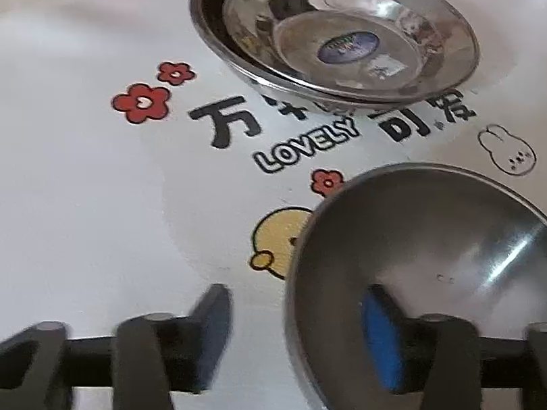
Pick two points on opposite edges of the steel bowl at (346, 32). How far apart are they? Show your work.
True span ≈ 15.9 cm
Opposite edges: (223, 8), (479, 56)
Apparent span = √((479 - 223)² + (56 - 8)²) = 260 px
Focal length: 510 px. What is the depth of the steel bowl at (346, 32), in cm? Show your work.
Depth = focal length · true span / apparent span = 510 · 15.9 / 260 = 31.2 cm
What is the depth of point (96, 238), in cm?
20.5
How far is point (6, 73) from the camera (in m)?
0.25
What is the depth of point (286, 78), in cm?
24.9
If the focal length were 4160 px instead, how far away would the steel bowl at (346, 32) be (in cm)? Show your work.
Depth = focal length · true span / apparent span = 4160 · 15.9 / 260 = 254.4 cm
